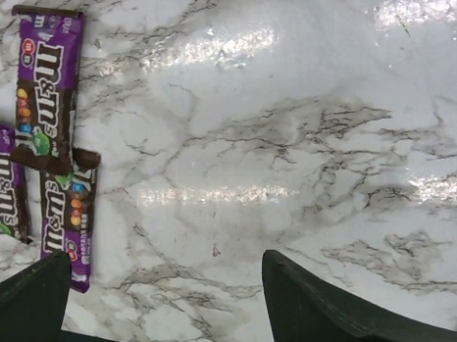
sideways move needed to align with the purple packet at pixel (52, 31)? 0.087 m left
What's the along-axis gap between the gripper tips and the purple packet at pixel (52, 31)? 0.202 m
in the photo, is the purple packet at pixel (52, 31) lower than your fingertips no
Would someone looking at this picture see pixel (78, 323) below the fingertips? yes
